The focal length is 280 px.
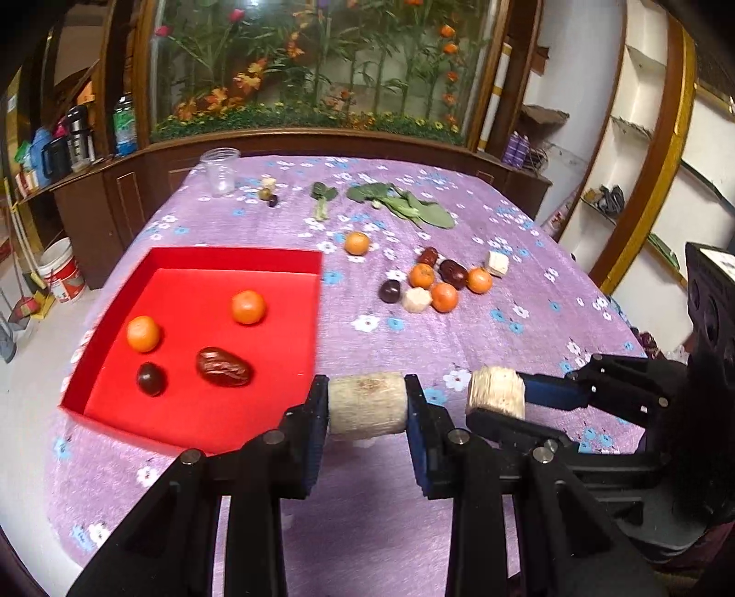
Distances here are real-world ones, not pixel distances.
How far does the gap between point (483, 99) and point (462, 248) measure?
1.39m

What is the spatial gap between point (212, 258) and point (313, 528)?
0.997 ft

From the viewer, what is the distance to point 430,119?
129.3 cm

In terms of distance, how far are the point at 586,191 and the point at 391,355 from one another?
1.48 m

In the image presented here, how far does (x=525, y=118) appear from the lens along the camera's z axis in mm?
1245

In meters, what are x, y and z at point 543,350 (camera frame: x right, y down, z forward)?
(0.223, 0.052, 0.304)

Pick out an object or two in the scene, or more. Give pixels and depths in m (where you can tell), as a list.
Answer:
- cut cane cube (497, 263): 0.386 m
- pale sugarcane chunk (368, 402): 0.099 m
- red date (224, 366): 0.201 m
- clear plastic jar (222, 170)
- red tray (313, 294): 0.311 m
- lone orange (357, 242): 0.365 m

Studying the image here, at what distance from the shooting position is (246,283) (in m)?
0.31

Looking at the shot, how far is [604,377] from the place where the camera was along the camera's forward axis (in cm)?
11.3

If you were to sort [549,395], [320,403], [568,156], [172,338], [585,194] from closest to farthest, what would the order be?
1. [320,403]
2. [549,395]
3. [172,338]
4. [585,194]
5. [568,156]

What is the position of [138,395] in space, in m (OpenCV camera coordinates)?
(-0.205, 0.077, 0.183)

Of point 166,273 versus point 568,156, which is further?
point 568,156

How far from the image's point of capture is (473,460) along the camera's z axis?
66 mm

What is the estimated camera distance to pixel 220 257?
0.999 feet

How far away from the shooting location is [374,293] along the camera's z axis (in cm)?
32.8

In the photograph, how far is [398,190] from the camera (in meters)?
0.58

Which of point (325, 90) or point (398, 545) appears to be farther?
point (325, 90)

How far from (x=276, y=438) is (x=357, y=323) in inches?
8.51
